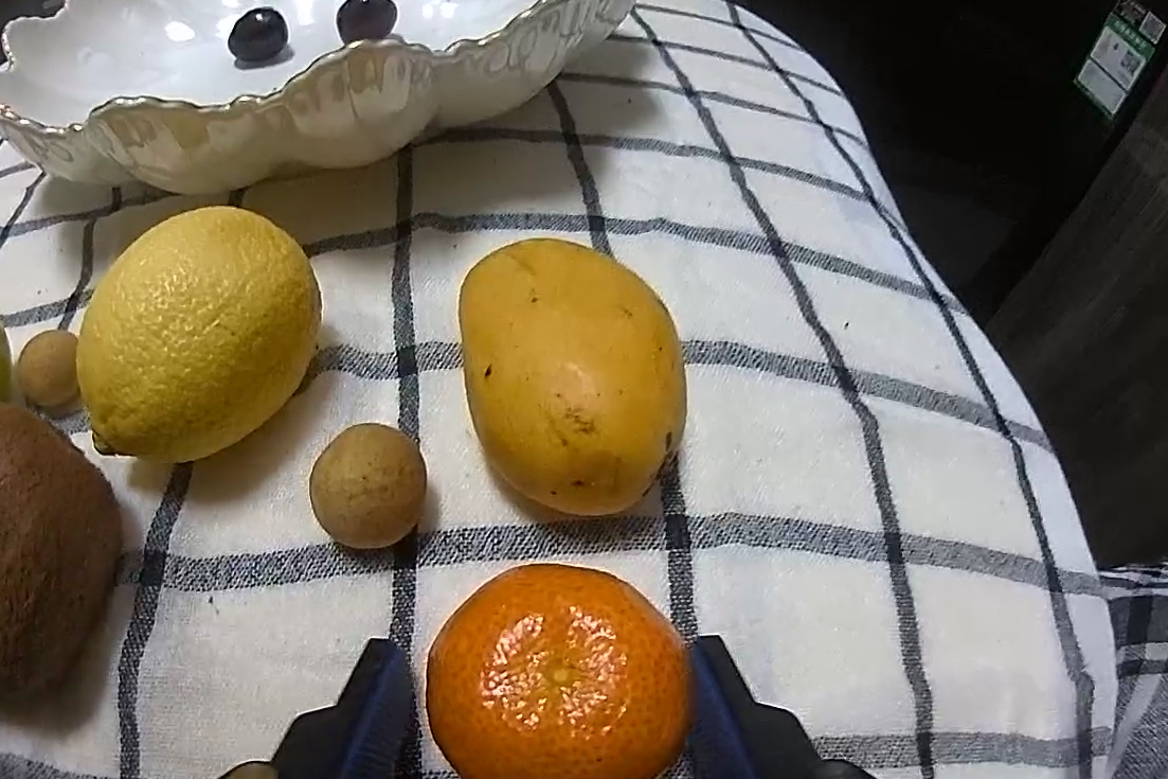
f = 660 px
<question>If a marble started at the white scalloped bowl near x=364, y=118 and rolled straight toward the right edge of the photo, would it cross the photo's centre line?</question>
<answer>yes</answer>
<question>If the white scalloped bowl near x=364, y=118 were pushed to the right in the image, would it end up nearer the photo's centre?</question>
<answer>yes</answer>
